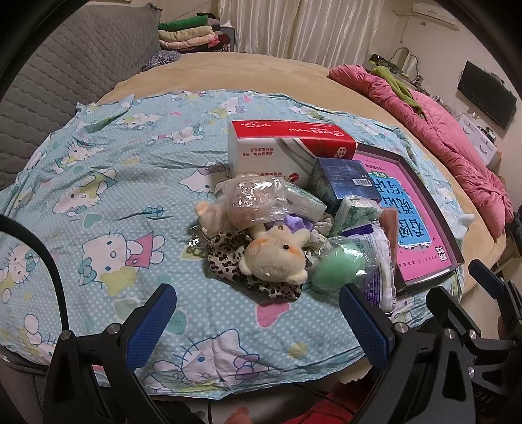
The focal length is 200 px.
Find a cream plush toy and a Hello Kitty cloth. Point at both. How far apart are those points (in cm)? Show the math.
Cream plush toy: at (277, 257), depth ~ 16.8 cm
Hello Kitty cloth: at (107, 196), depth ~ 23.3 cm
Gap in the image plane ~ 25.2 cm
Depth gap = 23.3 - 16.8 = 6.5 cm
Total distance = sqrt(gap in the image plane**2 + depth gap**2) = sqrt(25.2**2 + 6.5**2) = 26.0 cm
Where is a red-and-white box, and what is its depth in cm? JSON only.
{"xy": [286, 146], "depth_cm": 23.0}
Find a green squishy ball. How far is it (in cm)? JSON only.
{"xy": [339, 267], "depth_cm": 17.7}
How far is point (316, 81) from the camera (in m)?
0.778
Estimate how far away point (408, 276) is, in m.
0.218
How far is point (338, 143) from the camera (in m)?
0.242
